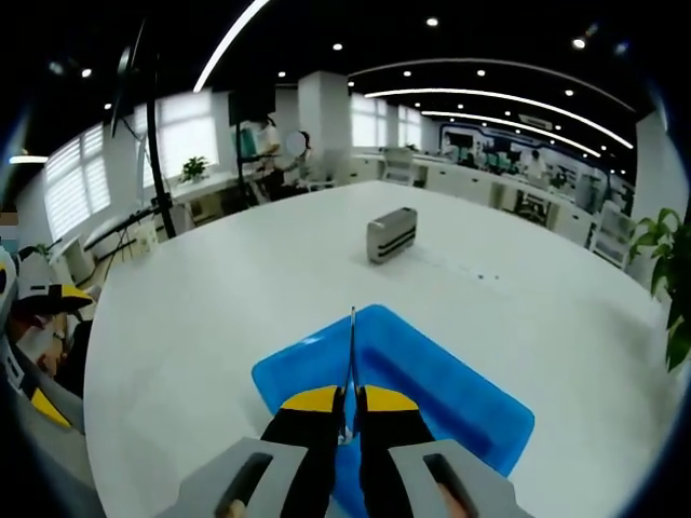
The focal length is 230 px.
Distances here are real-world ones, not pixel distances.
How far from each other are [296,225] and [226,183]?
1682 mm

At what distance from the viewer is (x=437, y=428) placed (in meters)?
0.142

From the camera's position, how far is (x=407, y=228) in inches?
14.80

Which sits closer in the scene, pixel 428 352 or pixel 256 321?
pixel 428 352

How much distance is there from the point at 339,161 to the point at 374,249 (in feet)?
7.134

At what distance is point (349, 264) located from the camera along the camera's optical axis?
1.185 feet

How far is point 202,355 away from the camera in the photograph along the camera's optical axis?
20.4cm

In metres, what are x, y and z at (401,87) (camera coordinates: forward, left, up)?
(3.683, -1.175, 4.205)

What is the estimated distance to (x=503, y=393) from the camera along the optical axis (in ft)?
0.373

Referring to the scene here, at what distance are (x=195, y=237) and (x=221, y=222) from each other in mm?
104

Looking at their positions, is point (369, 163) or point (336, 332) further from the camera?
point (369, 163)

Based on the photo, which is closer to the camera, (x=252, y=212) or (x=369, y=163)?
(x=252, y=212)

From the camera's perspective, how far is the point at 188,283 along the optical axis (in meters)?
0.323

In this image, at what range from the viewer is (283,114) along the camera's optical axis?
3.665 metres

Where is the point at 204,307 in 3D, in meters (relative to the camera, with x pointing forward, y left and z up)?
(0.272, 0.201, -0.042)

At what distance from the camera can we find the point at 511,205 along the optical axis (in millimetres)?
3311

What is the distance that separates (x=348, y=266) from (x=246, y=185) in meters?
2.052

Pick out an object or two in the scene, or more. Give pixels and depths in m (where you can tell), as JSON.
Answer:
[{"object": "blue container", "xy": [443, 394], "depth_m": 0.153}, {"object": "tweezers", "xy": [353, 350]}]
